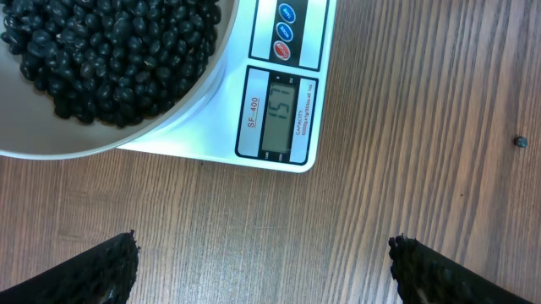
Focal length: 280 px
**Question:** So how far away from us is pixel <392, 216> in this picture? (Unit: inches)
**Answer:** 8.9 inches

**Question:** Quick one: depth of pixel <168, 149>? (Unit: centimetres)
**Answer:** 19.7 centimetres

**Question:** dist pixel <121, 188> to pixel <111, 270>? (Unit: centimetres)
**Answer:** 15.4 centimetres

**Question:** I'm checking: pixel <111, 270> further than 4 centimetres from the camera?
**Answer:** yes

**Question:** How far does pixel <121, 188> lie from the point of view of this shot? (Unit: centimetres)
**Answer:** 21.6 centimetres

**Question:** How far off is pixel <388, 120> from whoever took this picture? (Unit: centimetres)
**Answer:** 22.5 centimetres

